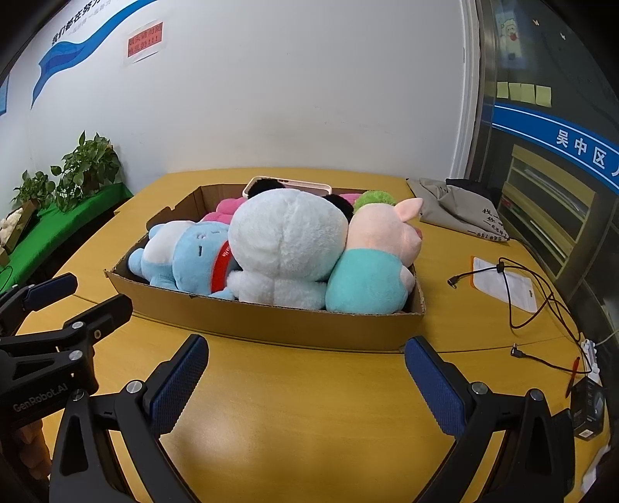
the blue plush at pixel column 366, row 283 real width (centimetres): 8.9
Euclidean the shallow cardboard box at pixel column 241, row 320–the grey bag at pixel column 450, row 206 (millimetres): 619
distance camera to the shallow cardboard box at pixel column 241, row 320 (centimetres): 27.5
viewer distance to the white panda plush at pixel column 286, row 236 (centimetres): 26.2
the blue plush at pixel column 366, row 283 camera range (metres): 0.260
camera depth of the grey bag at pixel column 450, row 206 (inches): 22.6
